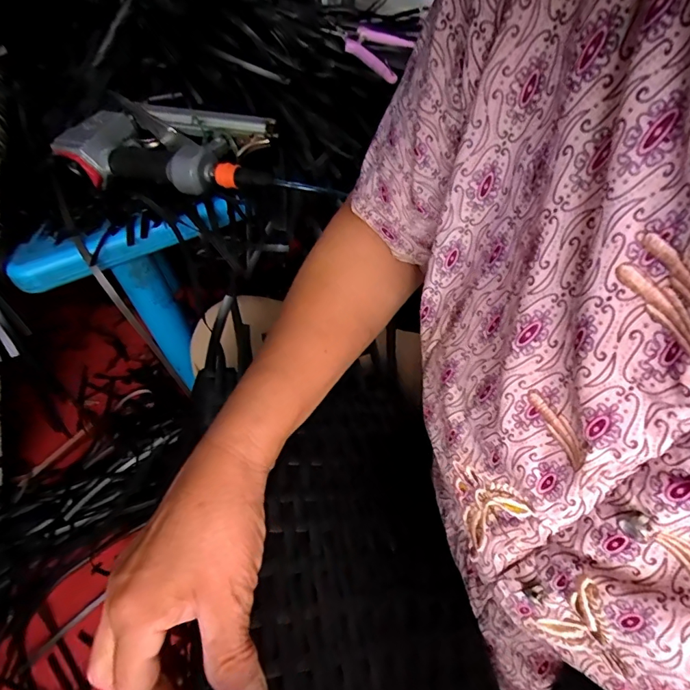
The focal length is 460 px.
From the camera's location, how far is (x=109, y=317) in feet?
3.74

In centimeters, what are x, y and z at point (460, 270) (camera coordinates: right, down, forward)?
(6.5, -4.2, 25.9)

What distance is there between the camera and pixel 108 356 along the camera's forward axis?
1.13 metres

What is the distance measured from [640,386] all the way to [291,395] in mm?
177

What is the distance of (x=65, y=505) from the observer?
2.746 feet

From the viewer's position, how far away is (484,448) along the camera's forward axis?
238mm

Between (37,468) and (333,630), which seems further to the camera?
(37,468)

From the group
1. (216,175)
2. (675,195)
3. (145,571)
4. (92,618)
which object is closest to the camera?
(675,195)

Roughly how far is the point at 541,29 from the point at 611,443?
0.528 ft

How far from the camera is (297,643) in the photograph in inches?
10.21

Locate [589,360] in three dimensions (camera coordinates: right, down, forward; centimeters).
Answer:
(9.0, 0.6, 17.0)

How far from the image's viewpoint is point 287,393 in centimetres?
27.1

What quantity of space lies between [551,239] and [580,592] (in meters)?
0.15

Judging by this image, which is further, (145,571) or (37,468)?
(37,468)

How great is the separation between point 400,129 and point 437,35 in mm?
57

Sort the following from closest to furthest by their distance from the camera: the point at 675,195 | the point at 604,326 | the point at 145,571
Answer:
the point at 675,195
the point at 604,326
the point at 145,571

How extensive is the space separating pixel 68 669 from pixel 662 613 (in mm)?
845

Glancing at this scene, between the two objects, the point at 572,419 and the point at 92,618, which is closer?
the point at 572,419

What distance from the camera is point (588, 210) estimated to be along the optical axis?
17.4 cm

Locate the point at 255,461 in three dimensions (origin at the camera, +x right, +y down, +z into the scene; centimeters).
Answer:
(-4.9, 6.3, 25.1)

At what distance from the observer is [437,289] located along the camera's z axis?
10.86 inches

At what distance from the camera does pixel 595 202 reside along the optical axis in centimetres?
17.2
